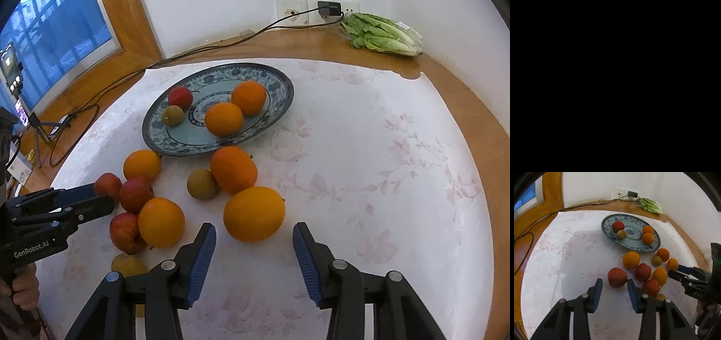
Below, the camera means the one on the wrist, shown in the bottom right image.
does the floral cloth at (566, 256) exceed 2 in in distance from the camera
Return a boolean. True
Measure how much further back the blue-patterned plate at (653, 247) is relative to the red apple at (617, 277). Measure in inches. 2.9
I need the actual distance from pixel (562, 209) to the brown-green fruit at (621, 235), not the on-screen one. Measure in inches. 14.3
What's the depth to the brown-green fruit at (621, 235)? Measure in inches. 6.8
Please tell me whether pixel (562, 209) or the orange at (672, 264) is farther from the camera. pixel (562, 209)
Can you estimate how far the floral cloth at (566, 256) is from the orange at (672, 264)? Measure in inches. 9.5
